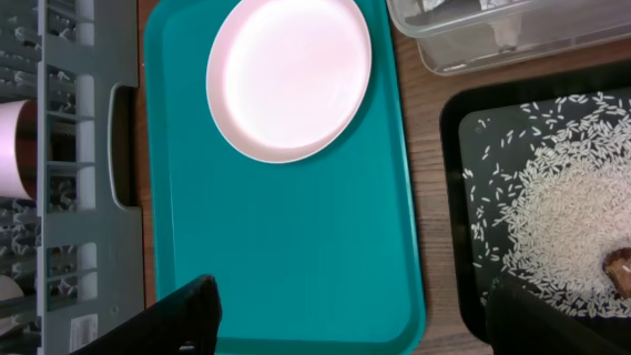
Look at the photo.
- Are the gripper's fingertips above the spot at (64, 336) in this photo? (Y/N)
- Y
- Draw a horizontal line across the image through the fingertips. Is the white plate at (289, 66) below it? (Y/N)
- N
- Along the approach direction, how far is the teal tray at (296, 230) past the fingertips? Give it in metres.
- around 0.227m
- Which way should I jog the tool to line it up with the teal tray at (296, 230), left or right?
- left
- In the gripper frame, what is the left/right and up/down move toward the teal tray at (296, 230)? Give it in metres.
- 0.056m to the left and 0.138m down
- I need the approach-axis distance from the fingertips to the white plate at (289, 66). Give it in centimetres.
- around 30.4cm
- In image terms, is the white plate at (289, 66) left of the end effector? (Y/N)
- Y
